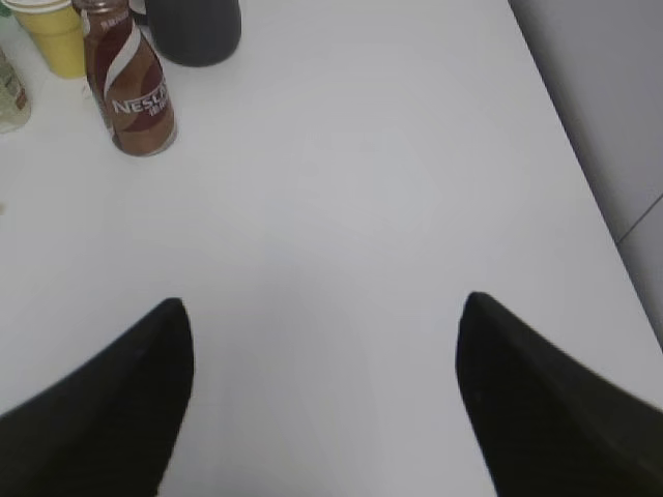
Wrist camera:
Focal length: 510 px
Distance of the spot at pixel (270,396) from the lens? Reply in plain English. About 33.4 cm from the camera.
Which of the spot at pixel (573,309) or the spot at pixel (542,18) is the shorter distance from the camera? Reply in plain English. Pretty sure it's the spot at pixel (573,309).
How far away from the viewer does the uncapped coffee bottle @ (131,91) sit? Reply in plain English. Approximately 38.9 cm.
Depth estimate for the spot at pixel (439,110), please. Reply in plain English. The camera is 48.5 cm from the spot at pixel (439,110).
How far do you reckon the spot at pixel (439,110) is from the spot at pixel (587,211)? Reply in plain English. Approximately 15.9 cm.
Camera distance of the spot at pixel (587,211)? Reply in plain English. I'd estimate 43.1 cm.
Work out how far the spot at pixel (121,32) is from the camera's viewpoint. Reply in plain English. 36.1 cm.
